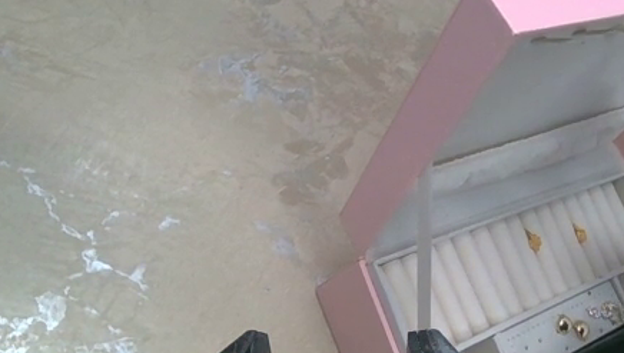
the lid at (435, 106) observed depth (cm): 24.2
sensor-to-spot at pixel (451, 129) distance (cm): 23.9
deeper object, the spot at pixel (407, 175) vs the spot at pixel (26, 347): spot at pixel (26, 347)
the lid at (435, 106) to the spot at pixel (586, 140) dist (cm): 18.7
